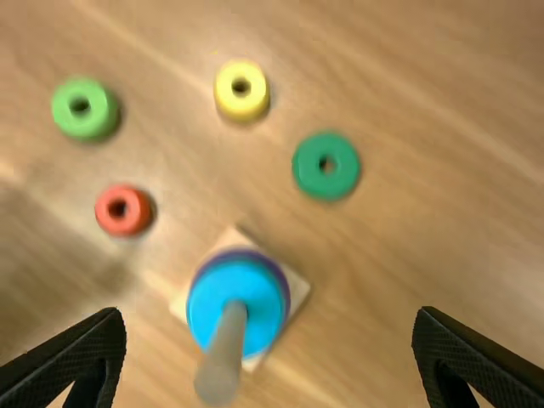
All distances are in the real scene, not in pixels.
Operator: Find the distance between the spot at <95, 333> and the spot at <483, 338>.
Robot: 9.0 cm
Operator: The spot at <25, 108> or the spot at <217, 285>: which one is nearer the camera?
Robot: the spot at <217, 285>
Operator: how far past the spot at <95, 333> is the spot at <518, 92>, depth-wise
Robot: 22.9 cm
Operator: Depth check: is the spot at <293, 320> in front of the spot at <483, 338> from the camera's point of view? Yes or no?
Robot: no
Operator: Please tell me the depth of the spot at <529, 102> as seen from the camera.
Robot: 30.9 cm
